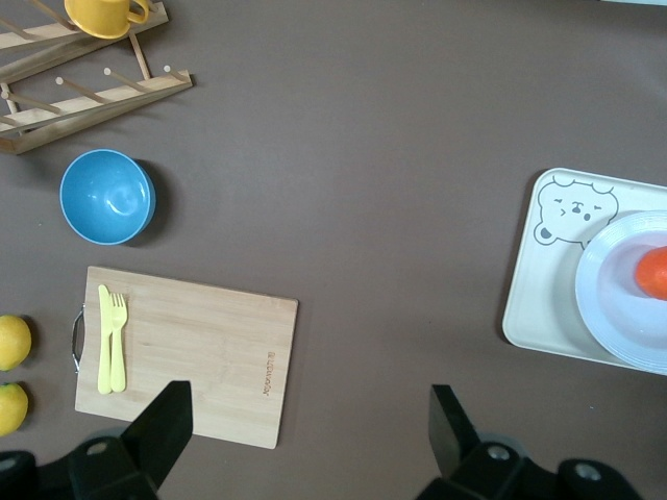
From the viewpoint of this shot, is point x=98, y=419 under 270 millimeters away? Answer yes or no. No.
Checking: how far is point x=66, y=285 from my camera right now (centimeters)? 63.8 centimeters.
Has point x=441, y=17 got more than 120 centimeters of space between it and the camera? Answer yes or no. No.
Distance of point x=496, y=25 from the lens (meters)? 0.570 meters.
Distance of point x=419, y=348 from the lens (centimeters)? 61.3 centimeters.
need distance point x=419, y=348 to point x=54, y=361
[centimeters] 58.6 centimeters.
